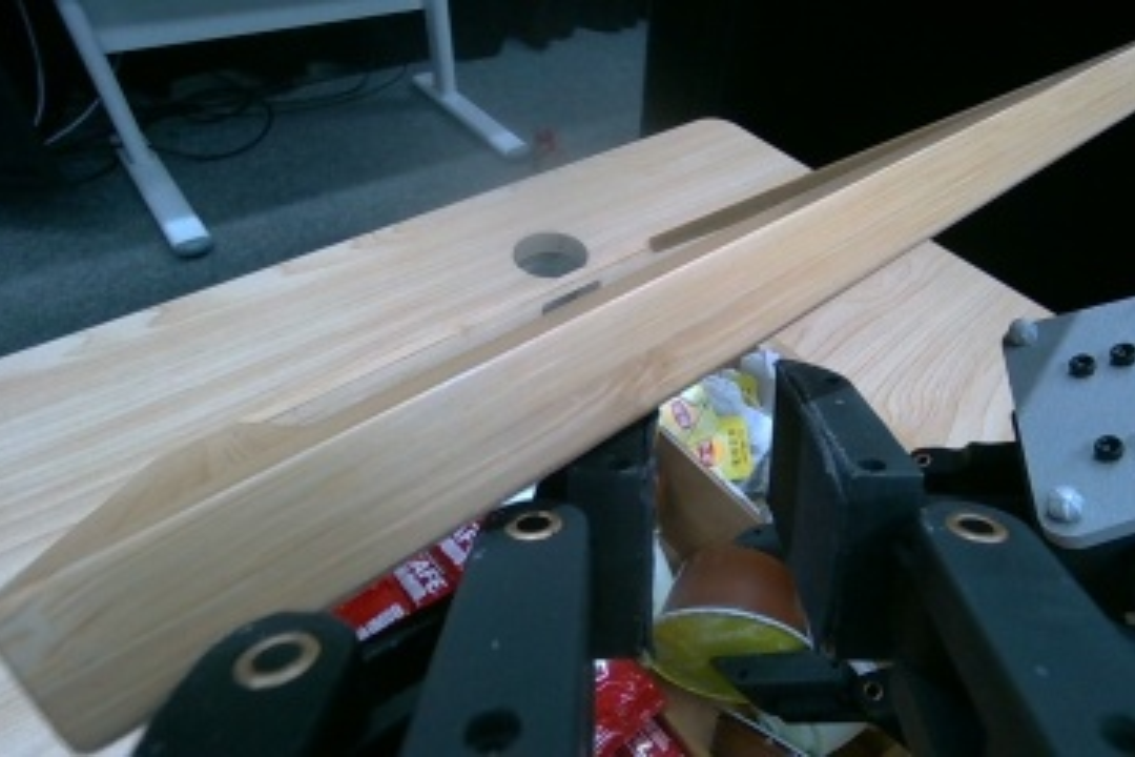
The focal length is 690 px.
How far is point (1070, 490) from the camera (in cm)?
11.7
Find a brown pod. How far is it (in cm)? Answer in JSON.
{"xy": [733, 613], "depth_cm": 18.5}
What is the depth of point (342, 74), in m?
1.930
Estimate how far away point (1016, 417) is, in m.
0.137
